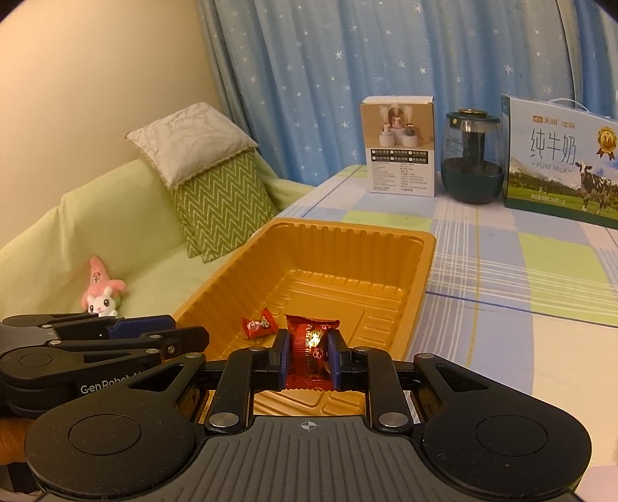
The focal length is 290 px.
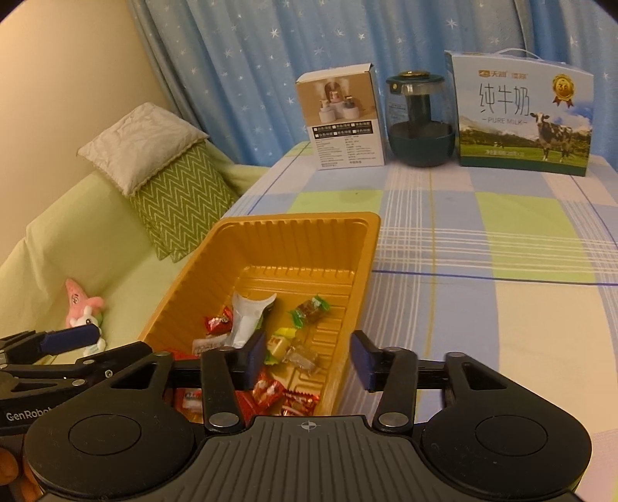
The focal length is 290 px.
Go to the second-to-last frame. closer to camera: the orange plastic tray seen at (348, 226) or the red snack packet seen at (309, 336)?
the red snack packet
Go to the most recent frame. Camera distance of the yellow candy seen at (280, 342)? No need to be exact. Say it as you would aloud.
twenty-seven centimetres
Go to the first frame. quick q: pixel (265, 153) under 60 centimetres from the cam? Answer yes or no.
no
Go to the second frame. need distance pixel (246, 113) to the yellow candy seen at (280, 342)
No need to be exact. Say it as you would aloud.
one hundred ten centimetres
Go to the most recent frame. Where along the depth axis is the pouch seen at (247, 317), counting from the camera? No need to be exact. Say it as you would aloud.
twenty-nine centimetres
